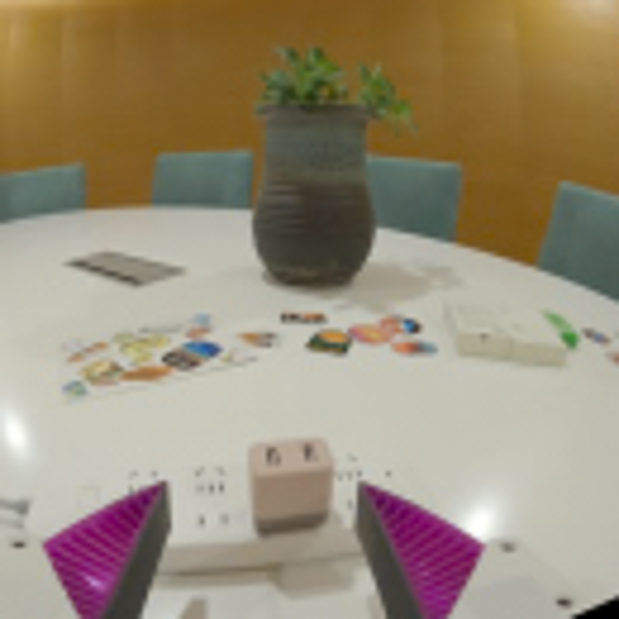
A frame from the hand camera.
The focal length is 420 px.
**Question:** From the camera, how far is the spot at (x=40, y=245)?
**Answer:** 99.5 cm

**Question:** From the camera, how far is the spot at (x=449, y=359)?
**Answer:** 45.2 cm

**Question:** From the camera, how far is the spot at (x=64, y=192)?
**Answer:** 167.3 cm

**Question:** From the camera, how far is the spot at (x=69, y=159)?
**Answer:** 276.3 cm

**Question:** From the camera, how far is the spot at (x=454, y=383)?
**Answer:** 40.3 cm

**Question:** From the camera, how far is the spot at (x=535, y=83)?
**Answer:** 195.2 cm

